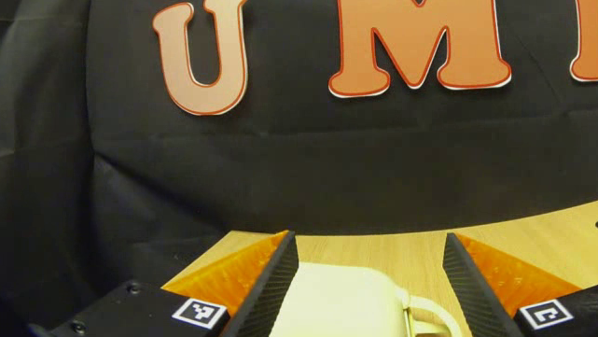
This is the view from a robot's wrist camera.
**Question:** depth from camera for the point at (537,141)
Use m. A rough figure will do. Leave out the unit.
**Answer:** 0.52

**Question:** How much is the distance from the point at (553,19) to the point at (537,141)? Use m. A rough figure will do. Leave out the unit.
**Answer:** 0.33

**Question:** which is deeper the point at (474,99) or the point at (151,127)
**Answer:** point at (151,127)

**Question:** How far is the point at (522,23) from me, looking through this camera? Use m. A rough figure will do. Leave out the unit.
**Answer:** 0.42

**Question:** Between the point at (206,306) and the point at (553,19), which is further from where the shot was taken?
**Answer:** point at (553,19)

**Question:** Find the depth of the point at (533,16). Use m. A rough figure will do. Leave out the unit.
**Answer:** 0.40

